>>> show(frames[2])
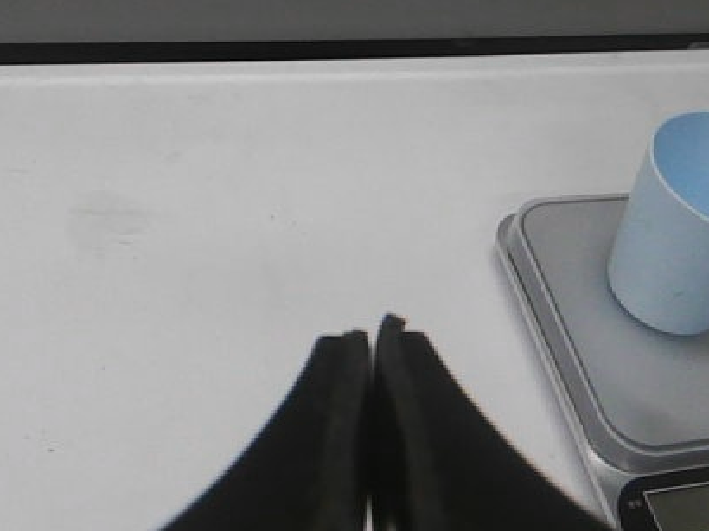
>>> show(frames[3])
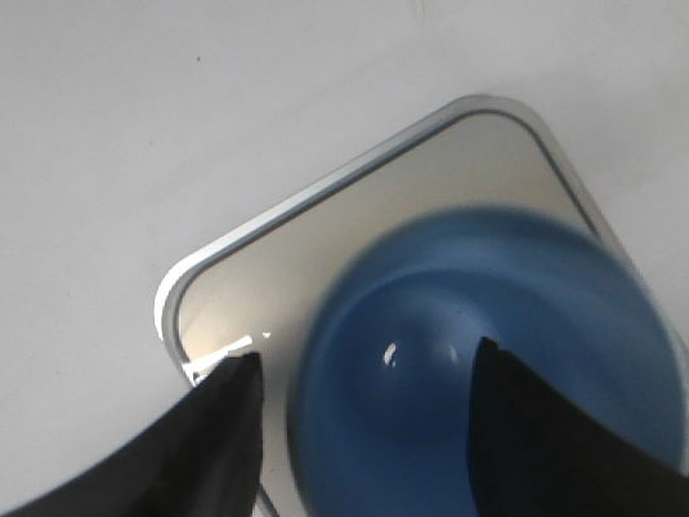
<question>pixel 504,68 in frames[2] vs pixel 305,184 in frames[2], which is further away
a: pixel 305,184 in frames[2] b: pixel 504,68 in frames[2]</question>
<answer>b</answer>
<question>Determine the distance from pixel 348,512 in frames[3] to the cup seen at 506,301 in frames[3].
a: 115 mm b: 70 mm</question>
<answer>b</answer>
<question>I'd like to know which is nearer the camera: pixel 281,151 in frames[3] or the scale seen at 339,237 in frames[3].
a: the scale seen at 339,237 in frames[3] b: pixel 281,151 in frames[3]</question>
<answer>a</answer>
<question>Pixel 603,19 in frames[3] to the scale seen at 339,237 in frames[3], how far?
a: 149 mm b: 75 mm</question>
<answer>a</answer>
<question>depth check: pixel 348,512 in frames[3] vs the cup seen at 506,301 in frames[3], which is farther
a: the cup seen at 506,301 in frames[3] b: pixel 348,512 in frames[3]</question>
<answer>a</answer>
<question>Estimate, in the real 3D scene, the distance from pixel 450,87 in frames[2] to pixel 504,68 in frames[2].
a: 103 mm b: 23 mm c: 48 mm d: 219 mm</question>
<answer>c</answer>
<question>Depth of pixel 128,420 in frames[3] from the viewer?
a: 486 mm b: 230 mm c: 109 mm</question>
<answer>b</answer>
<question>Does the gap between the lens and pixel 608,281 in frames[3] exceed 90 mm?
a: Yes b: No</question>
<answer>a</answer>
